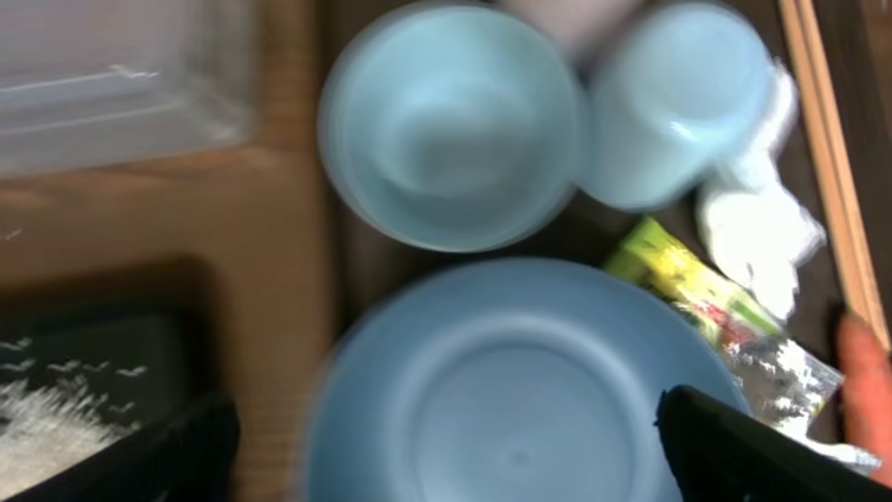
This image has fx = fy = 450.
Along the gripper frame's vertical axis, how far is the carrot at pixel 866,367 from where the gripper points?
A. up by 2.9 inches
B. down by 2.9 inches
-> B
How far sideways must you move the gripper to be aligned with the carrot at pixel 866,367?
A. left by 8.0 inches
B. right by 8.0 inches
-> B
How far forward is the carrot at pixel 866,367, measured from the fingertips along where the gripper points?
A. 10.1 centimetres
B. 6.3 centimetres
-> A
